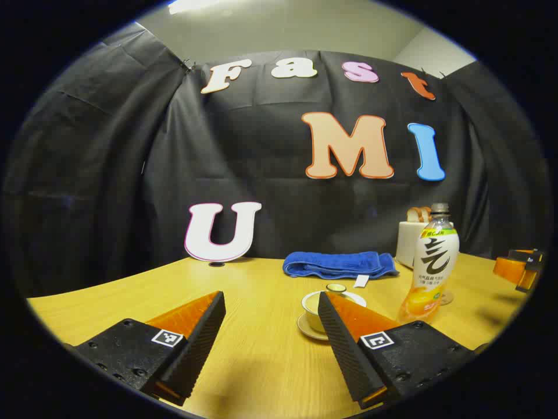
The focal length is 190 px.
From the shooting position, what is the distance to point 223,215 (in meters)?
0.717

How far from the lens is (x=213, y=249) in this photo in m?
0.591

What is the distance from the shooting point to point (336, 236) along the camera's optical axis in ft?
2.145

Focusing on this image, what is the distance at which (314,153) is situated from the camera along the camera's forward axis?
0.627 meters

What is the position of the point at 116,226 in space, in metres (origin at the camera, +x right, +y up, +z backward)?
(-0.622, -0.073, -0.509)

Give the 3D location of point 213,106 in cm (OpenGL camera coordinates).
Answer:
(-29.3, 52.5, -68.1)

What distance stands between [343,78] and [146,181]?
0.961 metres

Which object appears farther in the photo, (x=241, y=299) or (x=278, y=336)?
(x=241, y=299)

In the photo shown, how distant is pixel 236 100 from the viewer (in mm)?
662

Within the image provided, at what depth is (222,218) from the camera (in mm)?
716

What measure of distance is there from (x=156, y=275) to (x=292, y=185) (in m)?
0.545

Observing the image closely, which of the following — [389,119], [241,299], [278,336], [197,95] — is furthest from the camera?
[197,95]

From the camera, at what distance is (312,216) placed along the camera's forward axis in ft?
2.202

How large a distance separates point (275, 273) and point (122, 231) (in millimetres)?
606

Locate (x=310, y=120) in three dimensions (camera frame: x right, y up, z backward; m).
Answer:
(0.119, 0.375, -0.611)

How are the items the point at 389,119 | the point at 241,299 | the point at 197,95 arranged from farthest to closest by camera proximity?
1. the point at 197,95
2. the point at 389,119
3. the point at 241,299

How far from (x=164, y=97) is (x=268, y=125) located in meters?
0.576

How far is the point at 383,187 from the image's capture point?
0.604m

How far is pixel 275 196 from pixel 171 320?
61.9 cm

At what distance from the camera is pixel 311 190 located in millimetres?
659

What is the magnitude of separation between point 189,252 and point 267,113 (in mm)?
664

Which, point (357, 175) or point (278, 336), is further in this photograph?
point (357, 175)

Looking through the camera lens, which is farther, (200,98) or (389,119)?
(200,98)
